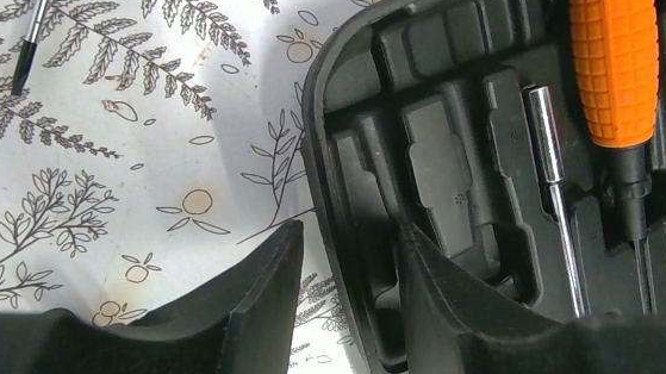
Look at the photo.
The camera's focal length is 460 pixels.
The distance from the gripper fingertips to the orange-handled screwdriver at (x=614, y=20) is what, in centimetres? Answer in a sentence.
I'd put it at 10.9 cm.

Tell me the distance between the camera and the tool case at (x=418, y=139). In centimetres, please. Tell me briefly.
Approximately 13.5 cm.

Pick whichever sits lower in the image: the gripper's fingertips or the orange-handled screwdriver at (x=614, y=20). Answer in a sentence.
In the image, the gripper's fingertips appear lower than the orange-handled screwdriver at (x=614, y=20).

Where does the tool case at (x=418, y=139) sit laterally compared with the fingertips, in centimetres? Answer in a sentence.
It's 2.1 cm right.

